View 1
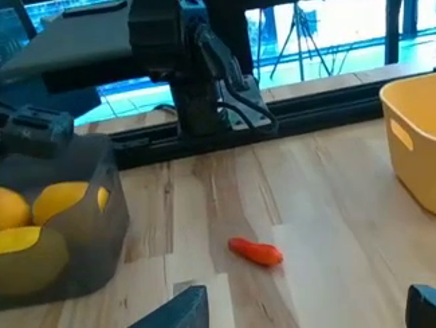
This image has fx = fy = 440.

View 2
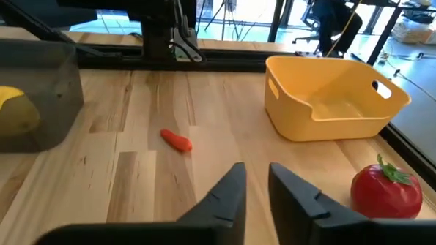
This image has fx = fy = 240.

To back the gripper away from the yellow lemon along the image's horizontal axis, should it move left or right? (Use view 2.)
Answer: right
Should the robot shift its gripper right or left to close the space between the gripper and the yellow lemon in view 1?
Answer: left
